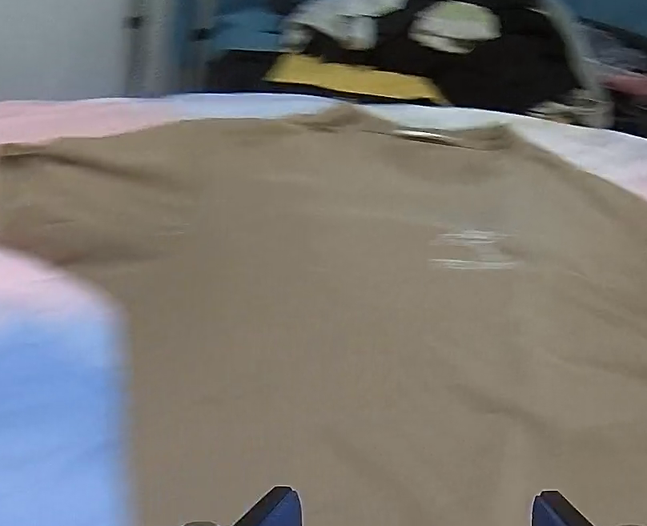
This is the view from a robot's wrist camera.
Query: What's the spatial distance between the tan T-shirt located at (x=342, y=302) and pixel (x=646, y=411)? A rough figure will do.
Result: 22 centimeters
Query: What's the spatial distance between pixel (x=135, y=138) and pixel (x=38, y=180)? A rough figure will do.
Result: 9 centimeters
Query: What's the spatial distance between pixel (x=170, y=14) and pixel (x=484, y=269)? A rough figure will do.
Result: 113 centimeters
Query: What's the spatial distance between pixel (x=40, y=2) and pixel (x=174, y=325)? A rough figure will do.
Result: 148 centimeters
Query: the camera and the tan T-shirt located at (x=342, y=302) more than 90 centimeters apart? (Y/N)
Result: N
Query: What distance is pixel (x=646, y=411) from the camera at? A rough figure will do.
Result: 35 centimeters
